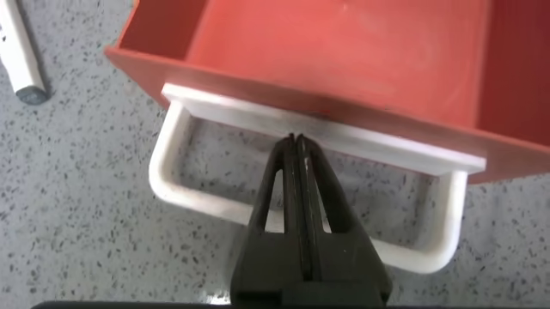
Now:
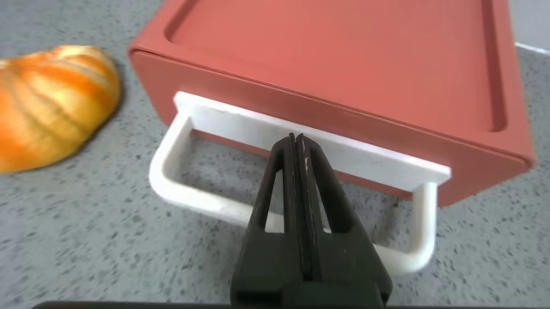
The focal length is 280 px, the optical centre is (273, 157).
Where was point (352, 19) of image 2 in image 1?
out of view
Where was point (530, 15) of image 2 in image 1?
out of view
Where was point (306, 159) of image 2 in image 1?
on the gripper
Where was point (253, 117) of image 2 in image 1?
moved
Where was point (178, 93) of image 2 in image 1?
moved
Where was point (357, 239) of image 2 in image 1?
on the gripper
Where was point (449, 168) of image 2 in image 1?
moved
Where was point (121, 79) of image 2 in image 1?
out of view
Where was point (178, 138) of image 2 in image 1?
moved
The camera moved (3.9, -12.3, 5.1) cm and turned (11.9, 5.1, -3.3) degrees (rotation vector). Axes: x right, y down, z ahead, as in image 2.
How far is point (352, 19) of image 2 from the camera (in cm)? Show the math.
In image 1: out of view, so can't triangulate
Estimated depth ~ 16.5 cm
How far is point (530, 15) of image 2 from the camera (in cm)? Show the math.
In image 1: out of view, so can't triangulate
Estimated depth ~ 25.4 cm
